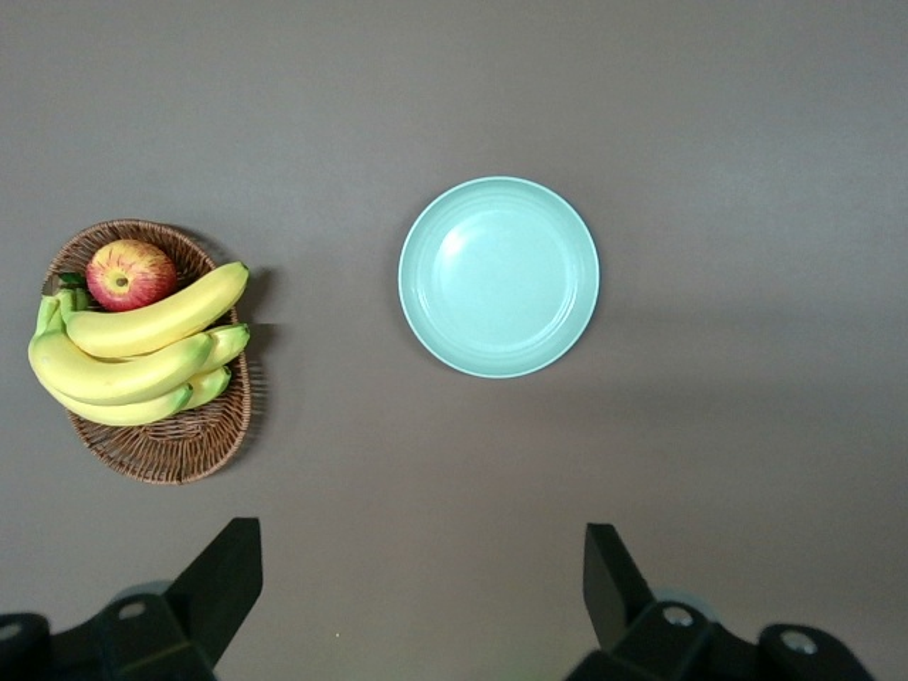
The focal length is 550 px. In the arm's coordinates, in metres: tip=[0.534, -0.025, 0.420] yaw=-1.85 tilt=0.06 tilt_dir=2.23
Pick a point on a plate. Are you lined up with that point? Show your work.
Plate: at (500, 263)
Where the gripper would land: (463, 352)
Offset right in the picture ≈ 0.039 m
Offset up in the picture ≈ 0.091 m
Picture right, in the arm's axes = (cos(yaw), sin(yaw)) = (cos(-1.85), sin(-1.85)) = (-0.276, -0.961)
Picture up, in the arm's axes = (-sin(yaw), cos(yaw)) = (0.961, -0.276)
Move = offset right × picture right + offset up × picture up = 0.039 × (-0.276, -0.961) + 0.091 × (0.961, -0.276) = (0.077, -0.063) m
New position = tip + move = (0.534, -0.025) + (0.077, -0.063) = (0.611, -0.088) m
Distance to move = √(0.077² + (-0.063)²) = 0.099 m
Lined up (within 0.02 m)? 0.099 ≥ 0.02, so no
